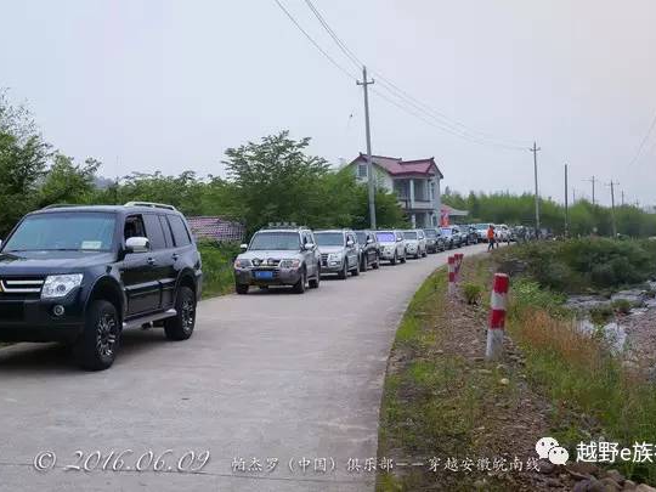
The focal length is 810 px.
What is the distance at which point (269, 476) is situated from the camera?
519 centimetres

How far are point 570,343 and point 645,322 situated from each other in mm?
20436

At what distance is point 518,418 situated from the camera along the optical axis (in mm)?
6313

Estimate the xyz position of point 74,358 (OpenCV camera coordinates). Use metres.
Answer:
(-2.96, 1.32, 9.28)

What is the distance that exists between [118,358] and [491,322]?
4.44 metres

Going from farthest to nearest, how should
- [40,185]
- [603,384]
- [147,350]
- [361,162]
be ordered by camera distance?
[361,162], [40,185], [147,350], [603,384]

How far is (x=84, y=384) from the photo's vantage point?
26.4 feet

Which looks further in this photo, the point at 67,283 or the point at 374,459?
the point at 67,283

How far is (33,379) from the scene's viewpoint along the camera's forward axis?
27.1 feet

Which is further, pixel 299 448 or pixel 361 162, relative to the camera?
pixel 361 162

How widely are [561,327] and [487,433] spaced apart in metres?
8.12

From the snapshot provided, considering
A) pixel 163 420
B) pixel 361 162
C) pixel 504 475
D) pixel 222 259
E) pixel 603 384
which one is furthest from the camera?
pixel 361 162

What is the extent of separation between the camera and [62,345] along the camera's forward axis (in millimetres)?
10553

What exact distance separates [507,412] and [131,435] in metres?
2.95

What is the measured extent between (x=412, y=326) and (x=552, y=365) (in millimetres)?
3649

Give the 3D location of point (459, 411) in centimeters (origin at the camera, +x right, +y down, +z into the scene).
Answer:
(105, 132, 651)

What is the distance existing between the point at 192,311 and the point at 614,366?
5.78 meters

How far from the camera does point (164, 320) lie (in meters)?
11.1

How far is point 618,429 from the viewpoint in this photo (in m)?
6.44

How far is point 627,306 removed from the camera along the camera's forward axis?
118ft

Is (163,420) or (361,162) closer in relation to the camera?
(163,420)

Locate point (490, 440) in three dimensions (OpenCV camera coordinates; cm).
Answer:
(114, 136, 572)

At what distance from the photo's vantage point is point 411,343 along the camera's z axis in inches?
425
